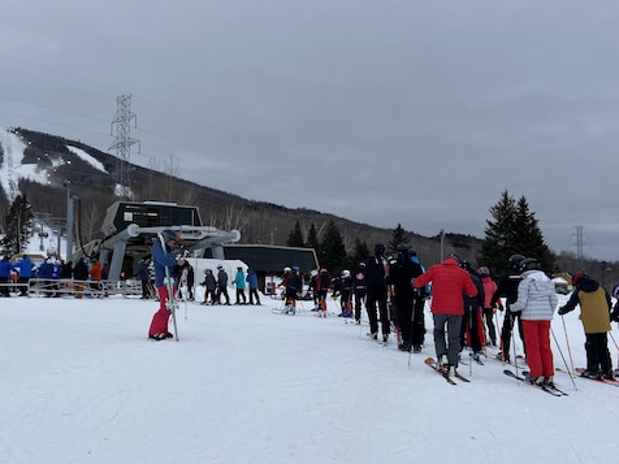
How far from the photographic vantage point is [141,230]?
104 feet

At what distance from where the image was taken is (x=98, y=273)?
24.8m

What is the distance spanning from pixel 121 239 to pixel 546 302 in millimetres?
28101

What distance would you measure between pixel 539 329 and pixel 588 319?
179cm

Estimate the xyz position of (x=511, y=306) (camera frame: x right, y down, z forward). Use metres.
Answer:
(3.18, 1.17, 9.08)

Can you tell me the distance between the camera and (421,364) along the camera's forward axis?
912cm

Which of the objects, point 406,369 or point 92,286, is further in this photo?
point 92,286

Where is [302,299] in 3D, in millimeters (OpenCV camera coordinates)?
(-399, 3653, 30275)

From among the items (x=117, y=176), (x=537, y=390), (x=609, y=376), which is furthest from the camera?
(x=117, y=176)

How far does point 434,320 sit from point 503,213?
5172 centimetres

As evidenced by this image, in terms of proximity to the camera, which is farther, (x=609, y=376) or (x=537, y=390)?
(x=609, y=376)

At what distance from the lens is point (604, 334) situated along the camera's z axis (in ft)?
31.3

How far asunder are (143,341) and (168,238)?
1847 millimetres

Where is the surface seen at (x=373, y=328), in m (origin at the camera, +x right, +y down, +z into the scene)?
(1.34, 2.02, 11.87)

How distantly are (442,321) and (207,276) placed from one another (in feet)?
49.6

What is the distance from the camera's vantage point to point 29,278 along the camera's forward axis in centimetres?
2163

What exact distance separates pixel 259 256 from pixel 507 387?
180 ft

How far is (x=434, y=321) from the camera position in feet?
28.3

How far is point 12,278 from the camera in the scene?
21589 mm

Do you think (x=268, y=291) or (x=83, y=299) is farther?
(x=268, y=291)

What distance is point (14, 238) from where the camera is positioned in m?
74.4

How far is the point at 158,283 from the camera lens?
9.64 m

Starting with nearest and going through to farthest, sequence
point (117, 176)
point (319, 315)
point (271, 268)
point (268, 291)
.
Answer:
point (319, 315), point (268, 291), point (117, 176), point (271, 268)
